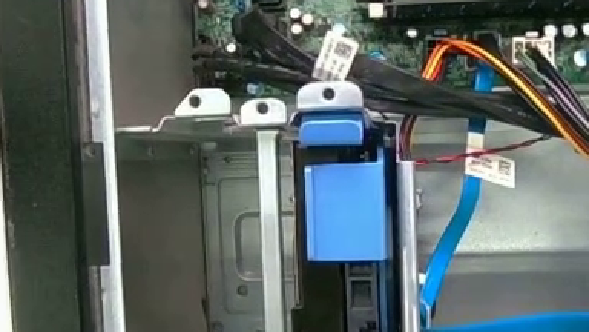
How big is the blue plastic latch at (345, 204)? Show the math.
True size ≈ 2.7 cm
Edge pixels: (344, 163), (347, 261)
Size in the image = √((347 - 344)² + (261 - 163)²) = 98 px
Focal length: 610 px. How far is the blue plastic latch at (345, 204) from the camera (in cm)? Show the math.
Distance = focal length × true size / size in the image = 610 × 2.7 / 98 = 16.8 cm
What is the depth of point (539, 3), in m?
0.27
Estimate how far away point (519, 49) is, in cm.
27.5
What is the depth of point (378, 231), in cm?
16.5
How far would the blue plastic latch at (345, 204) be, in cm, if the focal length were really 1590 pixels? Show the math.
Distance = focal length × true size / size in the image = 1590 × 2.7 / 98 = 43.8 cm
